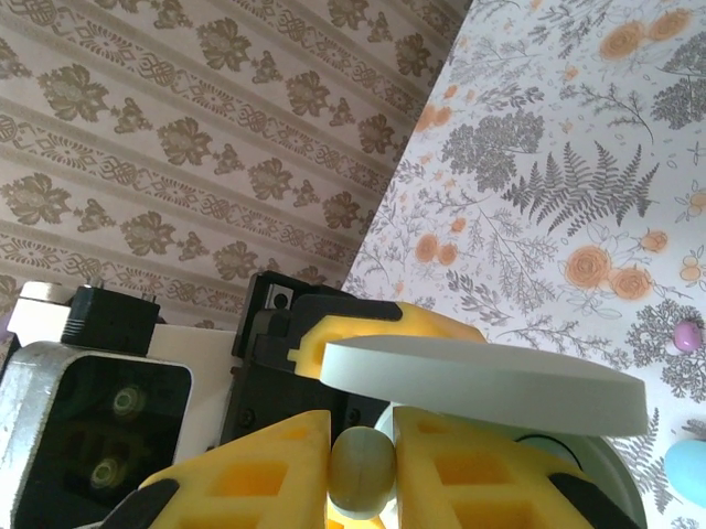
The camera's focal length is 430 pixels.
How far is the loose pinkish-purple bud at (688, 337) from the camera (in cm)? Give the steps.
Actual size ≈ 2.2 cm
Opposite edges: (688, 321), (688, 352)
Size in the image = 352 − 321 = 31 px
Distance from the camera = focal length × actual size / size in the image = 430 × 2.2 / 31 = 30.5 cm
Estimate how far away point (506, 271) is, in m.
0.47
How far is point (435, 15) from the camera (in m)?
0.71
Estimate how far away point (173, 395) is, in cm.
12.4
